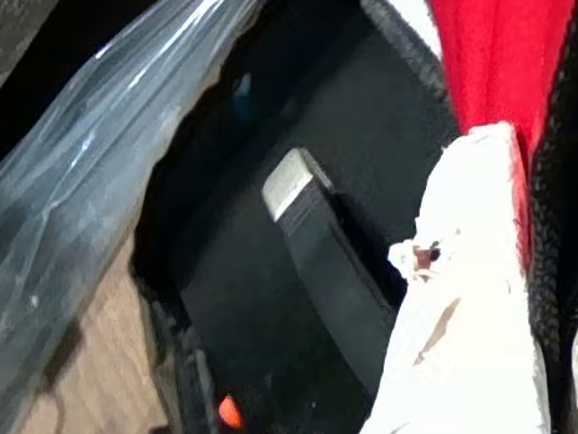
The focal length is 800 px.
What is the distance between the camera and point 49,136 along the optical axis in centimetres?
70.0

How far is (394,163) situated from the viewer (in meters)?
0.31

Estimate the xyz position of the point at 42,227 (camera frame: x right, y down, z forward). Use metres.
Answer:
(-0.198, 0.009, 0.724)

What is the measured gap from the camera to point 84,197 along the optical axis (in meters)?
0.72

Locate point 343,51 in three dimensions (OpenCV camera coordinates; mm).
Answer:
(24, -71, 345)

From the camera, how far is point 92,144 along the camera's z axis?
0.70 metres

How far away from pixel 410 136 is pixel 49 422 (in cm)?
54.6

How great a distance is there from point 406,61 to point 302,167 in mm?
63

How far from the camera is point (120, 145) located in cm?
70.9

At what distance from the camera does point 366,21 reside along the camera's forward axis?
0.34m

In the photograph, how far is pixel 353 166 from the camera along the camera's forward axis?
0.32 m

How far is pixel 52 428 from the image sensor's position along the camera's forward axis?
29.19 inches

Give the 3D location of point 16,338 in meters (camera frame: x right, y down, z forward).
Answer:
(-0.218, 0.101, 0.727)

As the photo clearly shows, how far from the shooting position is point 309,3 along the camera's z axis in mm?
348
